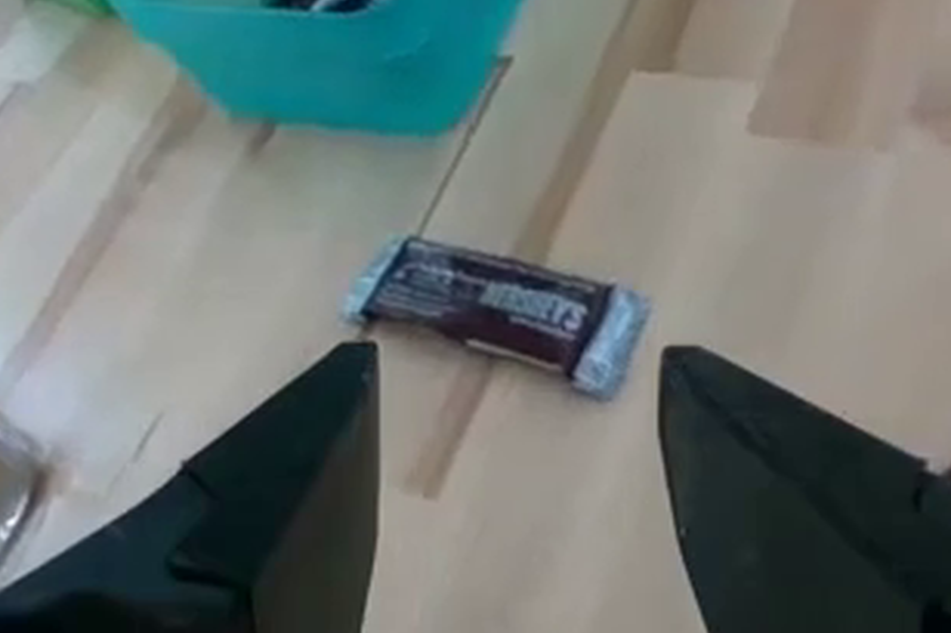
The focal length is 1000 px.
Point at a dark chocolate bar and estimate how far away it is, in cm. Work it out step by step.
Location: (541, 316)
Edges: (482, 351), (511, 259)
Size in the image = sqrt((511 - 482)^2 + (351 - 259)^2) = 96 px
Actual size ≈ 2.9 cm
Depth = focal length * actual size / size in the image = 1000 * 2.9 / 96 = 30.2 cm
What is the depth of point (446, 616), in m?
0.25
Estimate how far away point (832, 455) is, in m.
0.08
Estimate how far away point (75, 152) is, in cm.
40.6
